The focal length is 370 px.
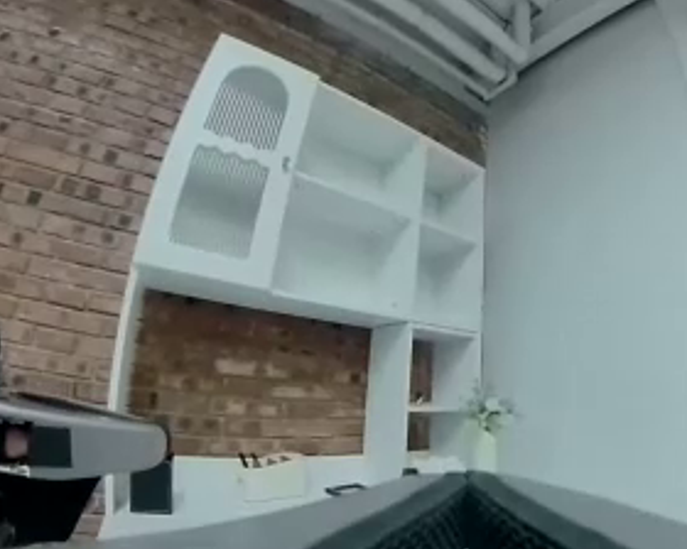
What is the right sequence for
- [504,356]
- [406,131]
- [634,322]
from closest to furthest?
[634,322] → [406,131] → [504,356]

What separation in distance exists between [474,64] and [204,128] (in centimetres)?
123.9

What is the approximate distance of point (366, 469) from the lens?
1085 mm

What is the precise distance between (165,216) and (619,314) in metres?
1.289

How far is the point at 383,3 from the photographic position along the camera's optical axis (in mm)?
1320

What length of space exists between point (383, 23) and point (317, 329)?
1286 mm

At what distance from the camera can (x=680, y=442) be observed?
2.217 ft

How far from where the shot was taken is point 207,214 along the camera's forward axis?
1.001m

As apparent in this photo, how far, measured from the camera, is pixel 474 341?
113.9 cm

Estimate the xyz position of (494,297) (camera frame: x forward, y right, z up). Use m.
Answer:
(1.524, 0.653, -0.102)

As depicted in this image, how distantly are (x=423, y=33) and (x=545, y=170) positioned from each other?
83.9 cm

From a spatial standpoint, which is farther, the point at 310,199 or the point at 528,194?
the point at 528,194

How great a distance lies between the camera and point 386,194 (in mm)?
1328

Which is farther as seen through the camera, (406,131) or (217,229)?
(406,131)

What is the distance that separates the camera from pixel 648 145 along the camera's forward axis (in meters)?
0.965

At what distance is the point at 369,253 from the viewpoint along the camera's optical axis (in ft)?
4.292

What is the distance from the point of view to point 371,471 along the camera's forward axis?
1.067 meters

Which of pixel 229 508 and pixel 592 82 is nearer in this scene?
pixel 229 508

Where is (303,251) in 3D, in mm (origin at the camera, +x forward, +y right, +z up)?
(1212, -129, 73)

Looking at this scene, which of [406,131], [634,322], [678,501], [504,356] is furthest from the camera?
[504,356]

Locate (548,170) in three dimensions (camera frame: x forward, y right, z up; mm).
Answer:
(1392, 853, 468)

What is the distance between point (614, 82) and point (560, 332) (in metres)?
1.078

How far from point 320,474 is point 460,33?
1886mm
